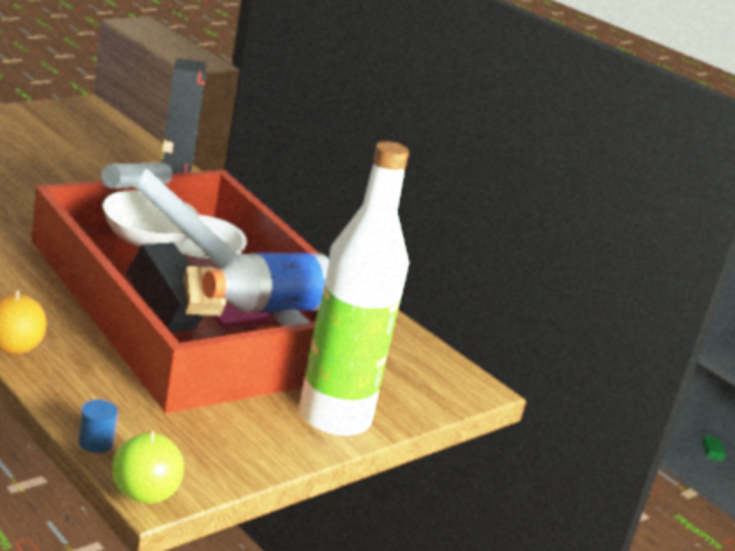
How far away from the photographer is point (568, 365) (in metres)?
1.782

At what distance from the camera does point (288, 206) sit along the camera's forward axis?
7.129 feet

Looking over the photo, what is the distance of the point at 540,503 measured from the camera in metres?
1.868

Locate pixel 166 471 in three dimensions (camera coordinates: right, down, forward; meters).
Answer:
(-0.177, 0.173, 1.118)

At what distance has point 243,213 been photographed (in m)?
1.595

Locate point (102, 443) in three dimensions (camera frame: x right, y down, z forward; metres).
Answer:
(-0.250, 0.159, 1.188)

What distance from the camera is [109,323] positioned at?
136.1cm

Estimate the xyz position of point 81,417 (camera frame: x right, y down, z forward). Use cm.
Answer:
(-27.0, 13.5, 118.6)

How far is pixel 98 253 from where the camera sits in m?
1.379

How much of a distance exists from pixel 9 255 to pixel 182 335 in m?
0.255

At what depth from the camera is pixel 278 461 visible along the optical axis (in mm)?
1240

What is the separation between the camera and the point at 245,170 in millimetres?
2246

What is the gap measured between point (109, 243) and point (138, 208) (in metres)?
0.068

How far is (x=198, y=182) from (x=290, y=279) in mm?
301

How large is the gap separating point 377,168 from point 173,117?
1.676ft

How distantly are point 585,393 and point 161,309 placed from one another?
25.86 inches

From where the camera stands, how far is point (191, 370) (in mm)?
1262
